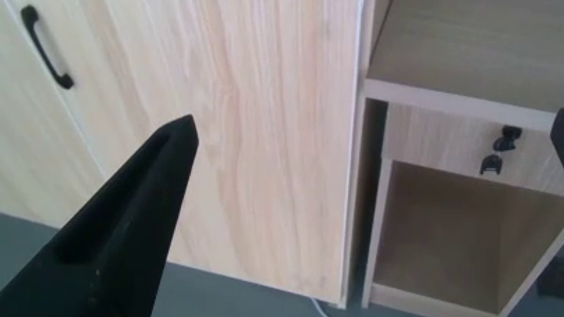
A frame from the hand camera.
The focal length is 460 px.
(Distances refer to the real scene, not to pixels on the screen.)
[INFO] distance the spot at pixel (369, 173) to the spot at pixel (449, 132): 20.7 cm
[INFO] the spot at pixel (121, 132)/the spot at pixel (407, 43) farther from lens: The spot at pixel (121, 132)
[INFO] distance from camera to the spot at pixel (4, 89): 78.3 cm
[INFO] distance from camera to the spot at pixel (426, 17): 56.4 cm
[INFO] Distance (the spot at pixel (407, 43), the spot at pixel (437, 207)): 61.2 cm
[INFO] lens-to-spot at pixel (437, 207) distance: 104.7 cm
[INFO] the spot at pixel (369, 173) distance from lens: 71.8 cm
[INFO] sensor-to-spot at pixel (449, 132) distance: 52.7 cm
